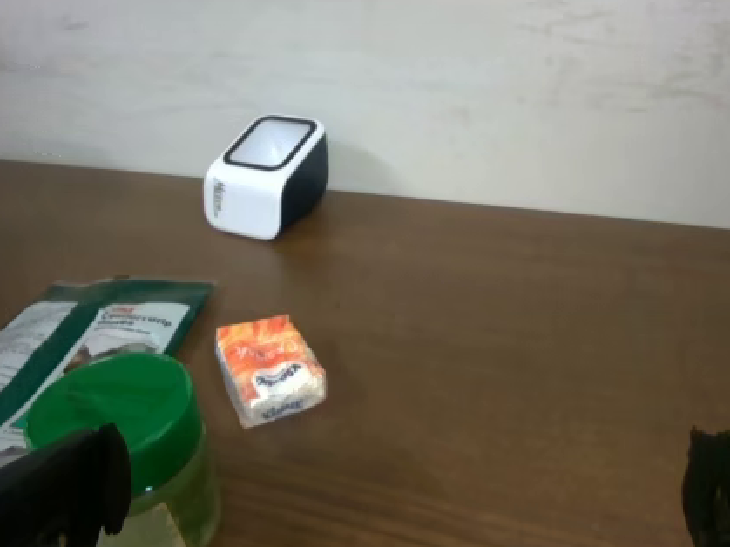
| the packet at 274,371 offset from fingertips along pointing direction | 21 centimeters |
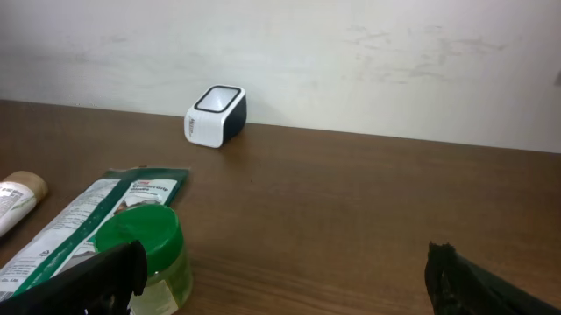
| the packet offset from fingertips along pointing direction | 27 centimeters |
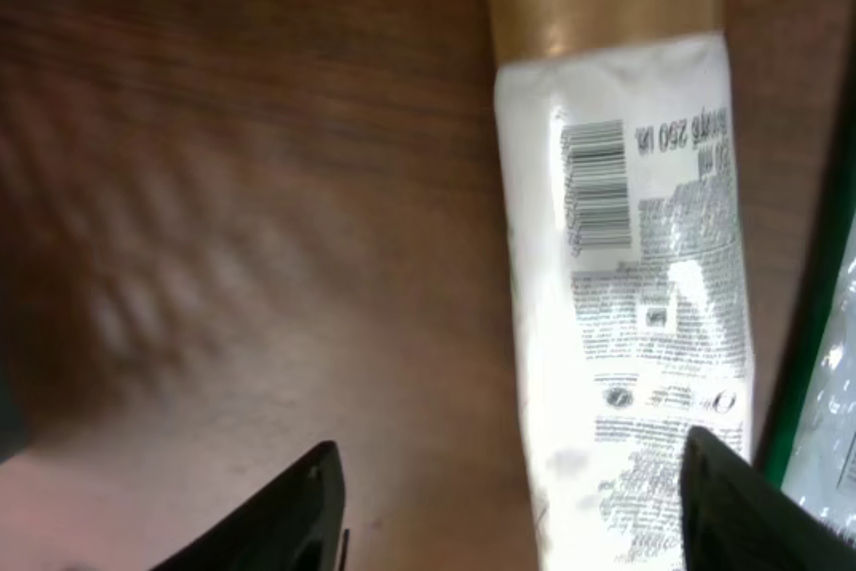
| the gold cap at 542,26 offset from fingertips along pointing direction | 4 centimeters |
